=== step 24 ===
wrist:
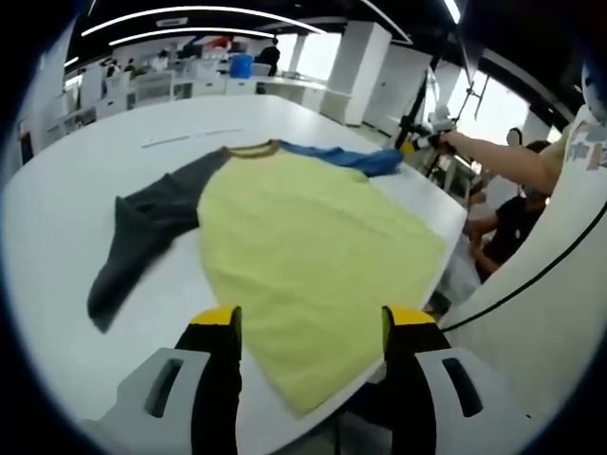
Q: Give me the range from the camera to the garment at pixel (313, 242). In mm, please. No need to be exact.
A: 251 mm
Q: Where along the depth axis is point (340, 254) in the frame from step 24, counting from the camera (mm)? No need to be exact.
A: 247 mm
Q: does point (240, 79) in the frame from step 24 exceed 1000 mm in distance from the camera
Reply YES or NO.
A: YES
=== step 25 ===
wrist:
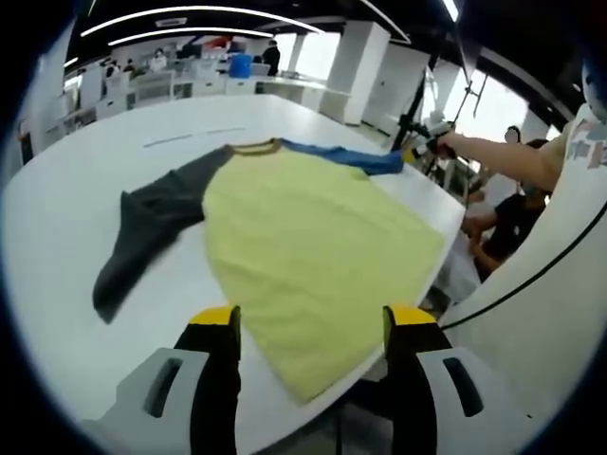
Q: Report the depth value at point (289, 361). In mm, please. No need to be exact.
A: 141 mm
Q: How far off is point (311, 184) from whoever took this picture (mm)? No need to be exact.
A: 347 mm
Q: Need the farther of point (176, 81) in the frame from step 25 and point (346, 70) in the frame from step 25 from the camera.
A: point (346, 70) in the frame from step 25
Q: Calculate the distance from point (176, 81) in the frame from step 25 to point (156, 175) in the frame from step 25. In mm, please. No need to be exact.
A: 2149 mm
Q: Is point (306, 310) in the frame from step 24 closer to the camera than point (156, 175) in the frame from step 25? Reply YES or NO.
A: YES
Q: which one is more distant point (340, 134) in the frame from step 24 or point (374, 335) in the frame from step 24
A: point (340, 134) in the frame from step 24
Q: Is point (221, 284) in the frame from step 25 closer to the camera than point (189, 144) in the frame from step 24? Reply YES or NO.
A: YES
